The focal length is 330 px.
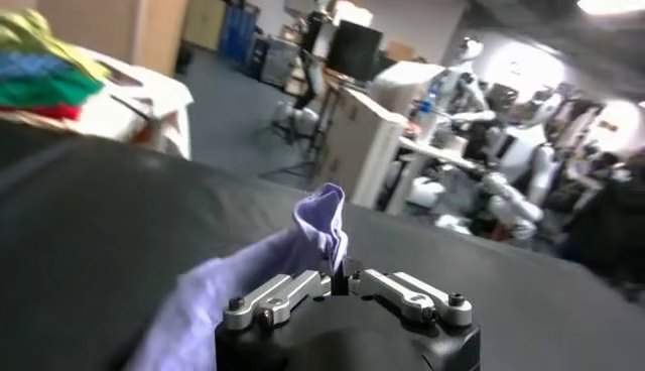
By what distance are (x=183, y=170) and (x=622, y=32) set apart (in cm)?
695.9

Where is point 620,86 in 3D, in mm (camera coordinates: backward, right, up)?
(-5108, 4628, 1562)

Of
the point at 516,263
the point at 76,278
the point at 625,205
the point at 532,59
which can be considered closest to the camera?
the point at 76,278

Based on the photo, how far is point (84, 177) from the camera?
18.34 inches

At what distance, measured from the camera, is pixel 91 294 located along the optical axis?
1.029ft

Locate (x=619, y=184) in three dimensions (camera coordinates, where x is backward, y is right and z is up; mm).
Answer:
(-2424, 2191, 14)

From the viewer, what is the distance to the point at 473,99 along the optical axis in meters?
2.738

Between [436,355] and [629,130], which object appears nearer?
[436,355]

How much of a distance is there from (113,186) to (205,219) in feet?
0.456

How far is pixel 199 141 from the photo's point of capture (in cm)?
272.3

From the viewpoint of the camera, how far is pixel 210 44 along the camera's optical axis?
702.5 centimetres

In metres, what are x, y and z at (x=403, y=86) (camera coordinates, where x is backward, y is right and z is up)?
(-2.525, 0.617, 0.767)

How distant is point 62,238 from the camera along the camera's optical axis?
360mm

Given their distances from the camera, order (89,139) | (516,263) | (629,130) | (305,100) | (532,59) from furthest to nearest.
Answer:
1. (532,59)
2. (629,130)
3. (305,100)
4. (516,263)
5. (89,139)

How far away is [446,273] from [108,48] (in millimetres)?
2054

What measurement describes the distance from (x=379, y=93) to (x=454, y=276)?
240.8 cm

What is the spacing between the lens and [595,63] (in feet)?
17.220

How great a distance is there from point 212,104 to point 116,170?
3.488 meters

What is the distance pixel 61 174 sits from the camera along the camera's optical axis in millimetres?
456

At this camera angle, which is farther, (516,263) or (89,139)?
(516,263)

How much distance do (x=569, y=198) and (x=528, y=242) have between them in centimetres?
169.9

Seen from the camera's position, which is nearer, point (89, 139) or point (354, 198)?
point (89, 139)

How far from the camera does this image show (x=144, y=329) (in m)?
0.303
